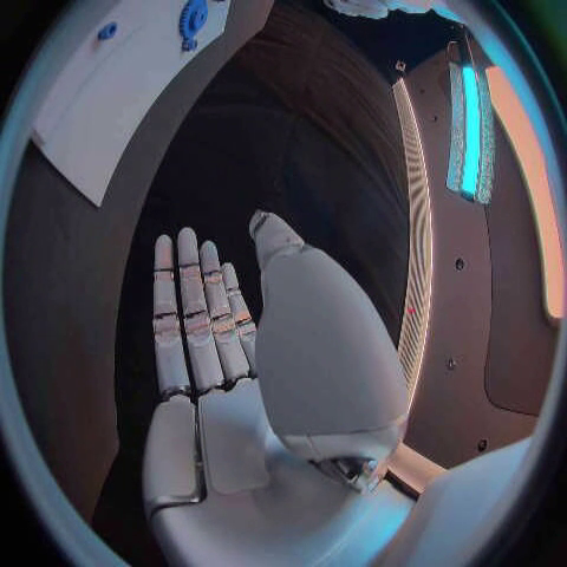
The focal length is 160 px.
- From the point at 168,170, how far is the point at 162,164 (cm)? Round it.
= 2
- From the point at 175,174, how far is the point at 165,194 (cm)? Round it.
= 4
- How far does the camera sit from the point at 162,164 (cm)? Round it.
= 25
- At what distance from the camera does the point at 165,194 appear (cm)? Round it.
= 26
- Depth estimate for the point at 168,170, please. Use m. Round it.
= 0.25
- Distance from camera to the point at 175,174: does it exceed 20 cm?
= yes
